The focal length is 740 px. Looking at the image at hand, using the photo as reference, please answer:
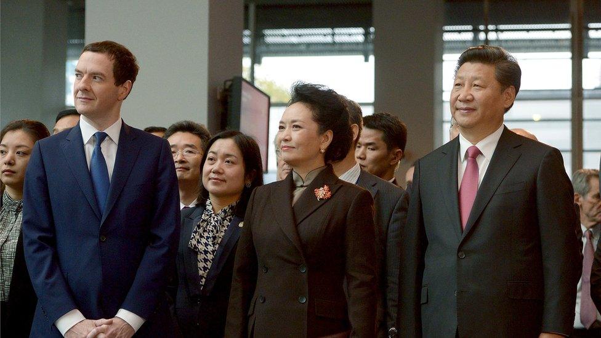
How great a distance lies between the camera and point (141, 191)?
2.59 m

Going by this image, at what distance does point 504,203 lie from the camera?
7.91 feet

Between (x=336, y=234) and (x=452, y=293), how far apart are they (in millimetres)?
431

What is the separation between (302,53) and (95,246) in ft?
31.6

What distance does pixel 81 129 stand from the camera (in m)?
2.65

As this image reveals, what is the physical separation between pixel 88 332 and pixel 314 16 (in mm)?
10192

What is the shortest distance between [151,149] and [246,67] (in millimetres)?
9133

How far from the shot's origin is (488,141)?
2578 millimetres

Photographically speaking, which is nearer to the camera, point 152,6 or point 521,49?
point 152,6

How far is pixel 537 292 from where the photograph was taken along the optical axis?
2363 millimetres

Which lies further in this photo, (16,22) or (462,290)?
(16,22)

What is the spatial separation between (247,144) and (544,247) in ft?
4.70

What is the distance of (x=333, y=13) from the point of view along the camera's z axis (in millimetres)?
12031

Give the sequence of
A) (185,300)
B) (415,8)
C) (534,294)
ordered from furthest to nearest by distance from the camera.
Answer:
(415,8)
(185,300)
(534,294)

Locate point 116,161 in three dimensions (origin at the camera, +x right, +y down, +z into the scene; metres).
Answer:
(-0.65, -0.03, 2.59)

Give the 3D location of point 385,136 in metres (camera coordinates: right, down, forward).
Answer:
(0.44, -0.17, 3.84)

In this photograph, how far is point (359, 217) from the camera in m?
2.51

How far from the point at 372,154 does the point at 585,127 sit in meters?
7.96

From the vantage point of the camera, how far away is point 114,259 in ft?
8.23

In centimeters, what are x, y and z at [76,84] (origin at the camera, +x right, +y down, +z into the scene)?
(-79, -30, 260)

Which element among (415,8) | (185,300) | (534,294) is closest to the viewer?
(534,294)

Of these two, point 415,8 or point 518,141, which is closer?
point 518,141

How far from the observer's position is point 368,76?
455 inches
